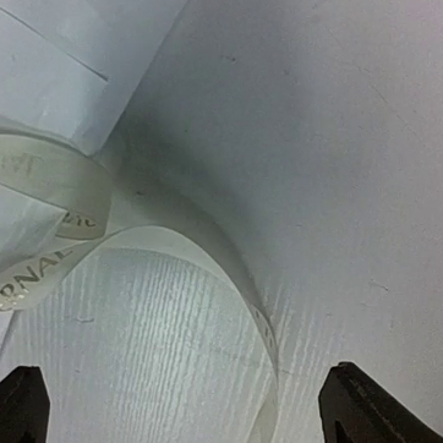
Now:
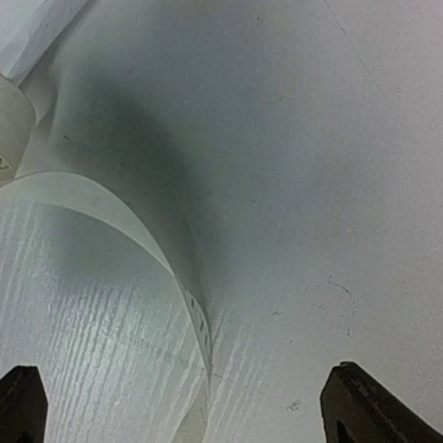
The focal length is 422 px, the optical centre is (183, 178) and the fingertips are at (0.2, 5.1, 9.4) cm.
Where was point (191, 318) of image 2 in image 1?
[257, 326]
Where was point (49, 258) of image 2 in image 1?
[137, 291]
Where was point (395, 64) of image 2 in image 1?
[409, 89]
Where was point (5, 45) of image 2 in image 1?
[78, 125]
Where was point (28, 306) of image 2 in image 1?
[123, 332]
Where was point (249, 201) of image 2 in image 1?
[294, 225]
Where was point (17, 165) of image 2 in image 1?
[105, 225]
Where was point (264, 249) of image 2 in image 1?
[312, 262]
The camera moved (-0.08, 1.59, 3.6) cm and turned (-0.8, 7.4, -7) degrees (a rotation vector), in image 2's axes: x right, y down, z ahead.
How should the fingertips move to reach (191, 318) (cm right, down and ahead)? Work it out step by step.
Match in image 1: (257, 326)
Lens distortion: too large to triangulate
Depth ≈ 17.1 cm
Right of the camera ≈ 0.4 cm
Down from the camera ≈ 5.9 cm
From the fingertips = (right, down, depth) - fingertips = (0.4, 5.9, 17.1) - (0.2, 5.1, 9.4) = (0.2, 0.8, 7.7) cm
If I closed now, would that point be between the fingertips? no
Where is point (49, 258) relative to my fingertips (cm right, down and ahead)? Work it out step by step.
Match in image 1: (137, 291)
Lens distortion: too large to triangulate
Depth ≈ 16.6 cm
Right of the camera ≈ -5.5 cm
Down from the camera ≈ 3.3 cm
From the fingertips = (right, down, depth) - fingertips = (-5.5, 3.3, 16.6) - (0.2, 5.1, 9.4) = (-5.7, -1.8, 7.2) cm
If I closed now, would that point be between the fingertips? no
